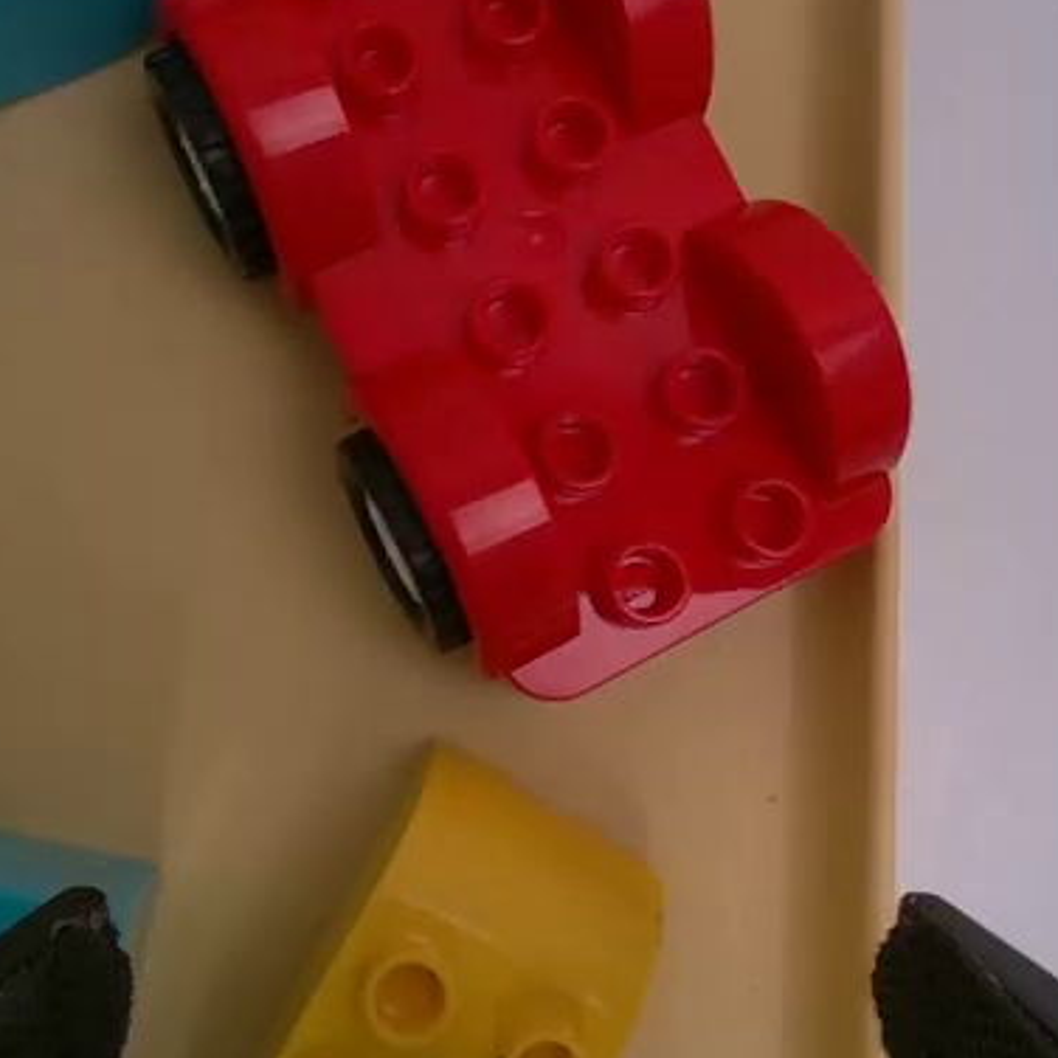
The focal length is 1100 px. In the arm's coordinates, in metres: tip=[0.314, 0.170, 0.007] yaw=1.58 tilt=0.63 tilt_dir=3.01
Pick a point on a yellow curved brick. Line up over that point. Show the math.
Yellow curved brick: at (454, 1000)
Going straight down, the gripper lands at: (474, 916)
Error right in the image ~ -0.002 m
Error up in the image ~ -0.007 m
Image right, in the arm's axes = (cos(yaw), sin(yaw)) = (cos(1.58), sin(1.58)) = (-0.009, 1.000)
Image up, in the arm's axes = (-sin(yaw), cos(yaw)) = (-1.000, -0.009)
Move = error right * image right + error up * image up = -0.002 * (-0.009, 1.000) + (-0.007) * (-1.000, -0.009) = (0.007, -0.002) m
Target = tip + move = (0.314, 0.170) + (0.007, -0.002) = (0.321, 0.168) m
Length of the move = sqrt(0.007**2 + (-0.002)**2) = 0.007 m
Lined up before the move (within 0.02 m)? 0.007 < 0.02, so yes
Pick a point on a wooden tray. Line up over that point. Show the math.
Wooden tray: at (862, 718)
Going straight down, the gripper lands at: (474, 916)
Error right in the image ~ 0.051 m
Error up in the image ~ 0.022 m
Image right, in the arm's axes = (cos(yaw), sin(yaw)) = (cos(1.58), sin(1.58)) = (-0.009, 1.000)
Image up, in the arm's axes = (-sin(yaw), cos(yaw)) = (-1.000, -0.009)
Move = error right * image right + error up * image up = 0.051 * (-0.009, 1.000) + 0.022 * (-1.000, -0.009) = (-0.022, 0.051) m
Target = tip + move = (0.314, 0.170) + (-0.022, 0.051) = (0.292, 0.221) m
Length of the move = sqrt((-0.022)**2 + 0.051**2) = 0.056 m
Lined up before the move (within 0.02 m)? 0.056 >= 0.02, so no
